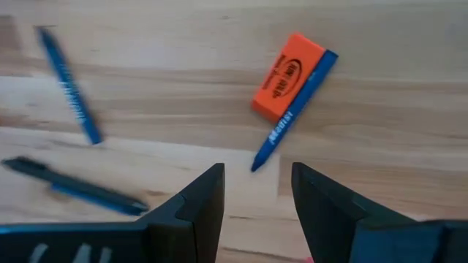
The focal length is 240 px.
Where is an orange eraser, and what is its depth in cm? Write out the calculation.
Position in the image: (287, 75)
Opposite edges: (262, 115), (309, 41)
Size in the image = sqrt((309 - 262)^2 + (115 - 41)^2) = 88 px
Physical size ≈ 4.9 cm
Distance from the camera = focal length * physical size / size in the image = 240 * 4.9 / 88 = 13.4 cm
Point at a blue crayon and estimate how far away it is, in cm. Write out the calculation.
Position in the image: (294, 109)
Opposite edges: (252, 171), (333, 52)
Size in the image = sqrt((333 - 252)^2 + (171 - 52)^2) = 144 px
Physical size ≈ 8.7 cm
Distance from the camera = focal length * physical size / size in the image = 240 * 8.7 / 144 = 14.5 cm
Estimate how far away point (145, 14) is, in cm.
14.5
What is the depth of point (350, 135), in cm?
14.0
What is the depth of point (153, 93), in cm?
16.1
